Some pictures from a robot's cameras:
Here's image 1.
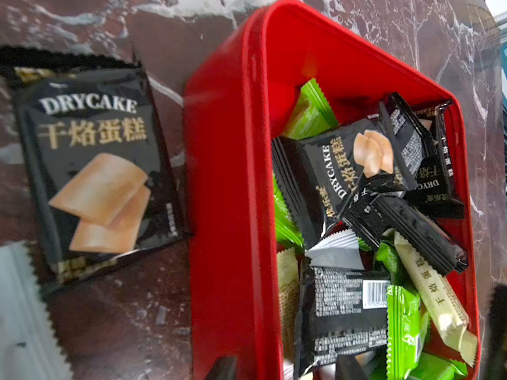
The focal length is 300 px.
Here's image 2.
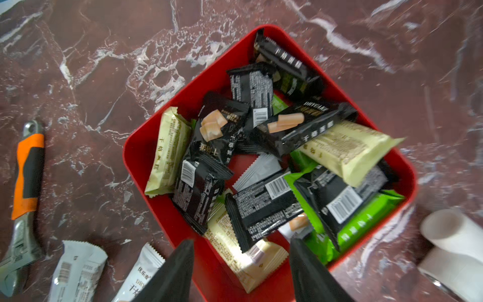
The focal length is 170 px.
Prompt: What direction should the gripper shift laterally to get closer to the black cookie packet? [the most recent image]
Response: right

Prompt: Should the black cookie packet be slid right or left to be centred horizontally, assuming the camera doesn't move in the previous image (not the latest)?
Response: left

